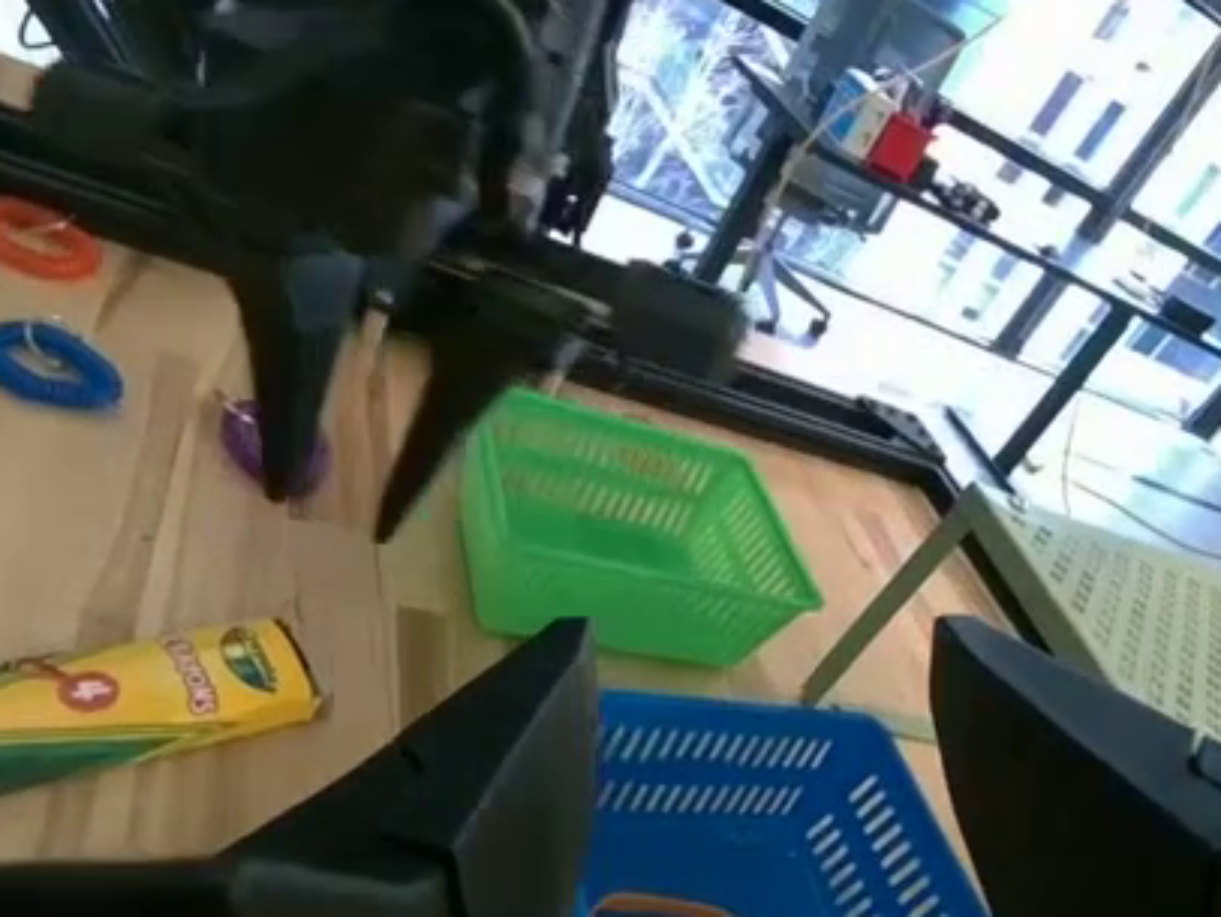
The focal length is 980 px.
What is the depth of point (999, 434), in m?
3.604
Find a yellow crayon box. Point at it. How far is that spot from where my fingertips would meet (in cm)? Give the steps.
Where the fingertips would meet: at (784, 648), depth ≈ 10.9 cm
Yellow crayon box: at (58, 714), depth ≈ 26.9 cm
Forward = object depth - fingertip depth = 26.9 - 10.9 = 16.0 cm
Right of the fingertips ≈ -18.7 cm
Down from the fingertips ≈ 4.6 cm
Straight-line distance = √(forward² + right² + down²) = √(16.0² + (-18.7)² + 4.6²) = 25.0 cm
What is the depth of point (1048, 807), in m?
0.079
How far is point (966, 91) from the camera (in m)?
3.623
